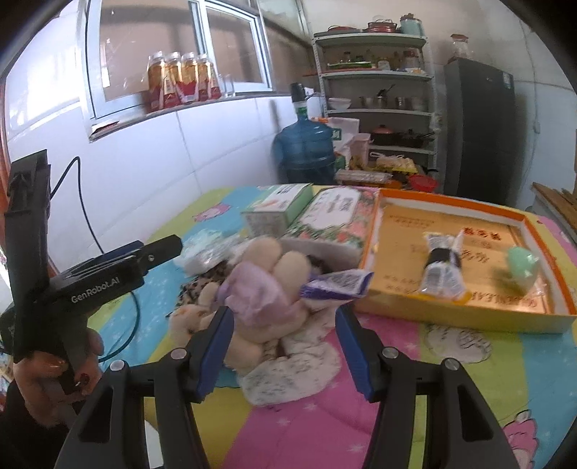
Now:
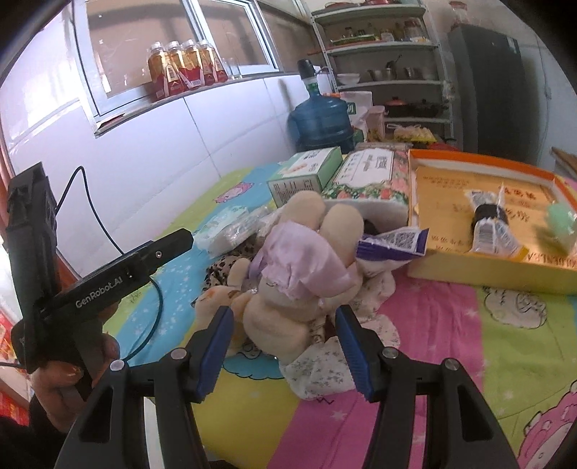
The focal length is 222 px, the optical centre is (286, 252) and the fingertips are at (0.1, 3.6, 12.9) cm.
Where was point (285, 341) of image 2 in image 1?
[243, 357]
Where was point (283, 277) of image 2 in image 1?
[241, 307]
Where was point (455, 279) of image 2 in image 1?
[401, 315]
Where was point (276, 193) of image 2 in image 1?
[248, 224]
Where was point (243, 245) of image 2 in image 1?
[215, 269]
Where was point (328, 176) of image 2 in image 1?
[296, 214]
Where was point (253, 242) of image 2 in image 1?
[223, 267]
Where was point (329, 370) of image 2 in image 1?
[275, 383]
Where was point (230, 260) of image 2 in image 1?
[203, 281]
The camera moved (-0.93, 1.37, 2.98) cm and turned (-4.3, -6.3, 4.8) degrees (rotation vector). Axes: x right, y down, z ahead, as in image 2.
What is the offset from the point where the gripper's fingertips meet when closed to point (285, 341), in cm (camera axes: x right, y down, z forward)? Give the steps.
Match in image 1: (243, 357)
Lens distortion: small
With the camera's turn undone = (243, 357) rotated by (4.3, 6.3, -4.8) degrees = (277, 338)
Shift in x = 277 − 285 = -8 px, too small to triangulate
Depth by eye ≈ 12.6 cm
Right of the camera ≈ 0.0 cm
Down from the camera ≈ 5.3 cm
From the fingertips = (right, down, depth) − fingertips = (0.0, 5.3, 12.6) − (0.1, 3.6, 12.9) = (-0.1, 1.7, -0.3) cm
Would the fingertips close on that exact spot? maybe
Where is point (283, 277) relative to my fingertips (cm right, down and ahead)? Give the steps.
Match in image 1: (241, 307)
Lens distortion: too large to triangulate
Depth by eye ≈ 11.7 cm
Right of the camera = (x − centre x) × depth / focal length = (283 − 286) × 11.7 / 222 = -0.2 cm
Down from the camera = (y − centre y) × depth / focal length = (277 − 252) × 11.7 / 222 = 1.3 cm
From the fingertips = (right, down, depth) − fingertips = (-0.2, 1.3, 11.7) − (0.1, 3.6, 12.9) = (-0.3, -2.3, -1.2) cm
Would the fingertips close on that exact spot? no
